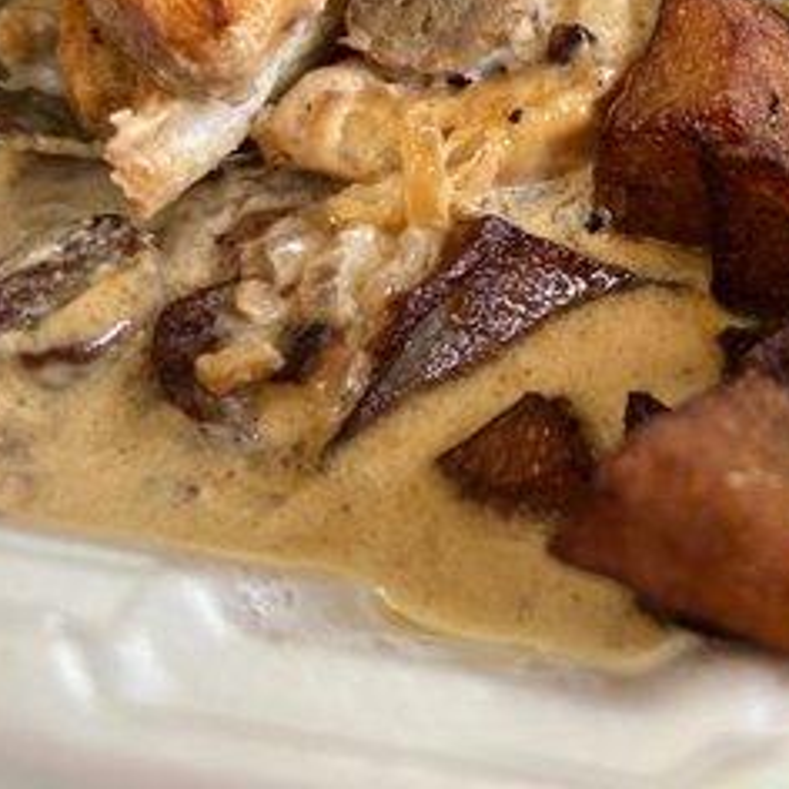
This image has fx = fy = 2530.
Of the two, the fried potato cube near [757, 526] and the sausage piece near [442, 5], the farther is the sausage piece.
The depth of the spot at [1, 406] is eleven inches.
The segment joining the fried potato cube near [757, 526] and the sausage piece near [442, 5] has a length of three inches.
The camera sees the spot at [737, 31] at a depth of eleven inches.
